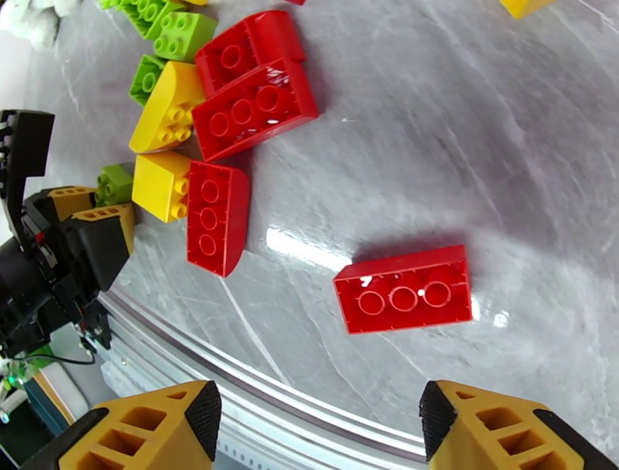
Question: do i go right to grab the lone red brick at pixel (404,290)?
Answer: yes

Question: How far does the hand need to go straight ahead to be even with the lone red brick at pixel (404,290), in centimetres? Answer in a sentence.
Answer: Projected onto the approach axis, the distance from the fingertips to the lone red brick at pixel (404,290) comes to 6.4 centimetres.

